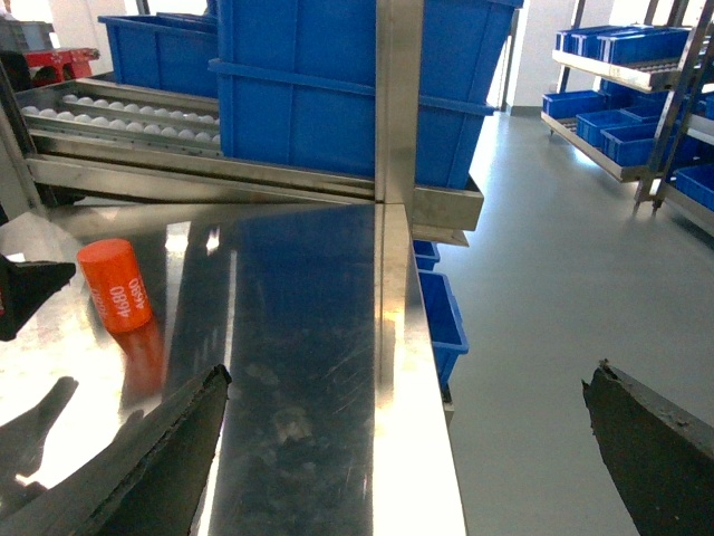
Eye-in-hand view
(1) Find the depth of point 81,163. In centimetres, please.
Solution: 74.8 cm
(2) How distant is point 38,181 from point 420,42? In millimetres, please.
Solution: 661 mm
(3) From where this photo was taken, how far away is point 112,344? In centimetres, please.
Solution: 42.9 cm
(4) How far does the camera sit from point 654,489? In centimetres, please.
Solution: 7.8 cm
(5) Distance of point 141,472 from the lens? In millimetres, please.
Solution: 72 mm
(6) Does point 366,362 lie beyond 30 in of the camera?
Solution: no
